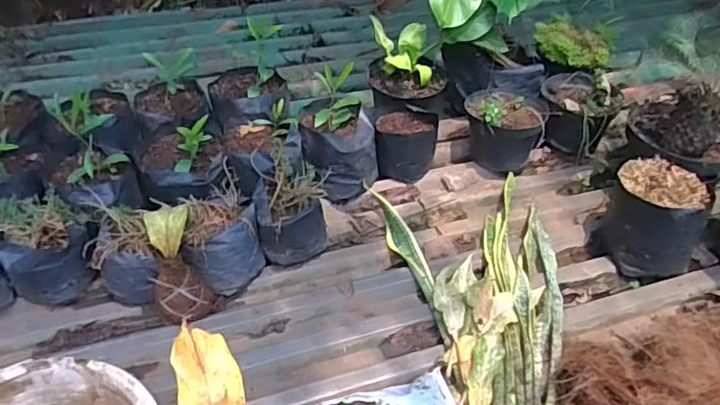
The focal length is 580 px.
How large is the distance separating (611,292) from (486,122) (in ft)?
1.274

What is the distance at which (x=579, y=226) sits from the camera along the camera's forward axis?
1099 millimetres

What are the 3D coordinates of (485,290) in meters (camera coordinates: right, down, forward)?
(0.203, 0.141, 0.938)

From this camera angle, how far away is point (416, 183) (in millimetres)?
1186

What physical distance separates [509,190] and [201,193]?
1.898 feet

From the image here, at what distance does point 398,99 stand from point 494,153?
22.7 centimetres

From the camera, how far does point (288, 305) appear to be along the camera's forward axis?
3.119 ft

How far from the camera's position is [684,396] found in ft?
2.027

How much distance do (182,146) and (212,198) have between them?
0.357 feet

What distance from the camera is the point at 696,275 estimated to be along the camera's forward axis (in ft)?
3.300

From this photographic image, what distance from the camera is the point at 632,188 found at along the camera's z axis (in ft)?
3.184

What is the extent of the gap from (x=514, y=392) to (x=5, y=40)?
1535mm

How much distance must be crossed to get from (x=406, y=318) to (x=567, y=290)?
282mm

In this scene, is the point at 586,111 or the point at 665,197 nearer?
the point at 665,197

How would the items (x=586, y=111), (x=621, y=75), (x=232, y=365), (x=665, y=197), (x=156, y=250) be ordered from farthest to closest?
(x=621, y=75) > (x=586, y=111) > (x=665, y=197) > (x=156, y=250) > (x=232, y=365)

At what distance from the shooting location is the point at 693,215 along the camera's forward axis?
920 millimetres

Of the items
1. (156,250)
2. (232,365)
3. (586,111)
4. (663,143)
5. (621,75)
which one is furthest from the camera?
(621,75)

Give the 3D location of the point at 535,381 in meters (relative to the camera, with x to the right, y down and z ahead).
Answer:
(0.247, 0.251, 0.817)

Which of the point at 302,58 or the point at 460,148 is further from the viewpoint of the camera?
the point at 302,58

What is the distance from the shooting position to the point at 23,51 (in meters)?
1.519

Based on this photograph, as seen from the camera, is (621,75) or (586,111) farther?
(621,75)

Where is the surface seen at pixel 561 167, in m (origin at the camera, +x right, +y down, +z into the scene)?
(0.429, -0.076, 1.223)

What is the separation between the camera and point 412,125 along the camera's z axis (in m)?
1.167
